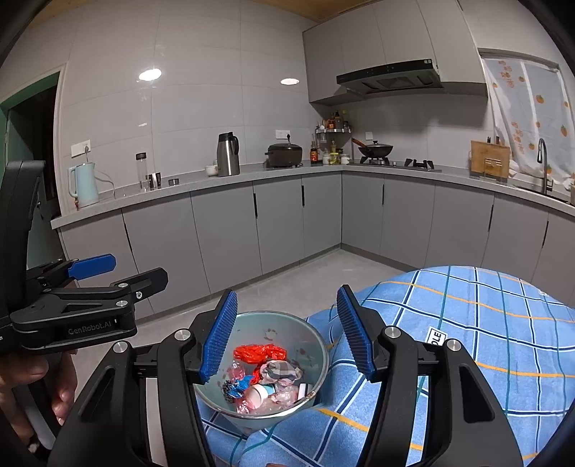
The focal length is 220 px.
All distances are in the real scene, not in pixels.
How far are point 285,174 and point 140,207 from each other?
912 millimetres

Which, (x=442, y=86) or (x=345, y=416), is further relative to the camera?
(x=442, y=86)

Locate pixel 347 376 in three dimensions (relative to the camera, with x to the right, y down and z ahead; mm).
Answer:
(78, 174, 227)

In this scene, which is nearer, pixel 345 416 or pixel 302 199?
pixel 345 416

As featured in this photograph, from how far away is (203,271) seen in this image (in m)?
1.260

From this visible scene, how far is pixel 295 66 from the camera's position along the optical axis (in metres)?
1.828

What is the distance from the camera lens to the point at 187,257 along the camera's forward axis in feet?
3.833

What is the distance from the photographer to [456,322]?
0.277 m

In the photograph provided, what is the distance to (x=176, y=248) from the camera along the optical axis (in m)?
1.117

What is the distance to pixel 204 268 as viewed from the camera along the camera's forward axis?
1.255m

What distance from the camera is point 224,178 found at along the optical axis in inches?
46.03

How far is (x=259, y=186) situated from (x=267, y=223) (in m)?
0.250

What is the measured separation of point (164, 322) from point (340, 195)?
163.6 centimetres

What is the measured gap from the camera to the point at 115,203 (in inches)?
33.36

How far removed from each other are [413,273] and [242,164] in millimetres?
1693

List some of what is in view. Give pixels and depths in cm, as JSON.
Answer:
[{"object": "bowl", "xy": [287, 325], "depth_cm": 38.7}, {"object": "trash", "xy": [265, 374], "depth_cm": 36.3}]

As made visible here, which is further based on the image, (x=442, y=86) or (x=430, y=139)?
(x=430, y=139)

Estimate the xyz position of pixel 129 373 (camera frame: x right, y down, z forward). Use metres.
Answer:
(-0.053, 0.047, 0.051)
